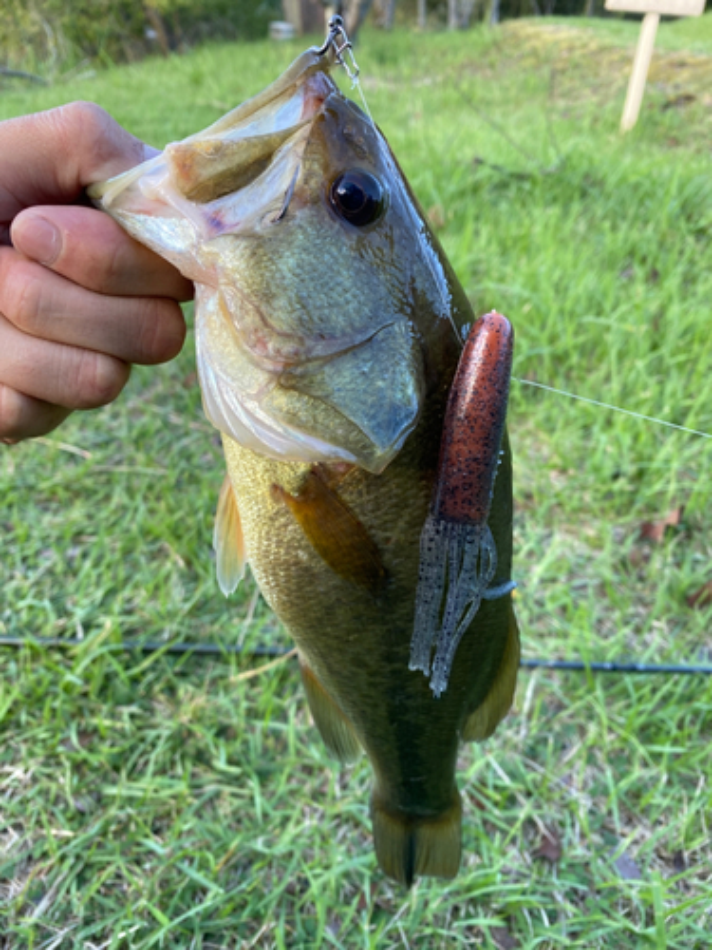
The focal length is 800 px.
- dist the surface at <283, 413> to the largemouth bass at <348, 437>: 26 millimeters.
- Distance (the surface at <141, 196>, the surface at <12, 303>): 88 millimeters.
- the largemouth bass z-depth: 299 millimeters.
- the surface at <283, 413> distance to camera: 297 millimeters.
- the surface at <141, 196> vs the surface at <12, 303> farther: The surface at <12, 303>.
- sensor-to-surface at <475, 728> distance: 406 millimeters.
